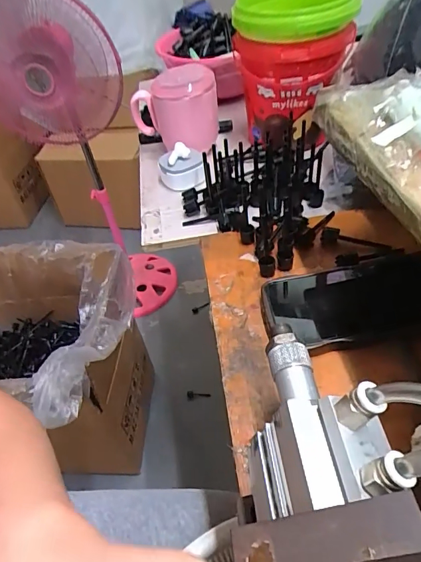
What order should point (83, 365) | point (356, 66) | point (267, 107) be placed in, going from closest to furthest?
point (356, 66)
point (267, 107)
point (83, 365)

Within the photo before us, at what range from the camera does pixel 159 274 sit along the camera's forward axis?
4.695ft

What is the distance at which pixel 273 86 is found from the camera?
493 millimetres

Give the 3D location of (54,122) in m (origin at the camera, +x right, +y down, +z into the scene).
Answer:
(-0.368, -0.367, 1.000)

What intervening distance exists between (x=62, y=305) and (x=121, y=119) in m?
0.69

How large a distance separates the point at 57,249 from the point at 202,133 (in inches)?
18.69

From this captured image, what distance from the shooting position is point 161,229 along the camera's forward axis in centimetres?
47.2

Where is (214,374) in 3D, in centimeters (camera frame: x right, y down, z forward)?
(1.1, 26.5, 114.5)

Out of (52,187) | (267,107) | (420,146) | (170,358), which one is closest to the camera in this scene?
(420,146)

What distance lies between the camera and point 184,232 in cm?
46.4

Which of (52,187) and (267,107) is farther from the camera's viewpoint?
(52,187)

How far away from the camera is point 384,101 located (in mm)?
287

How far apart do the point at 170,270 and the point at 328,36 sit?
3.432 ft

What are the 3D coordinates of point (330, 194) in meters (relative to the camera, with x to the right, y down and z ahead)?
(0.129, -0.092, 0.468)

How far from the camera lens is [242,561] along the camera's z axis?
152 mm

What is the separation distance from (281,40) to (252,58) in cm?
4.3

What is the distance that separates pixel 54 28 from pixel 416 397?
3.344 feet

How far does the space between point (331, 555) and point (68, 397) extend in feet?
1.84

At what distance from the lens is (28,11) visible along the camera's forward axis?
2.963ft

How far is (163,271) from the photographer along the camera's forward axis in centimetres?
144.3

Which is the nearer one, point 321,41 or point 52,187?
point 321,41

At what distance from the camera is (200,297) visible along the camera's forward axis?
1356mm
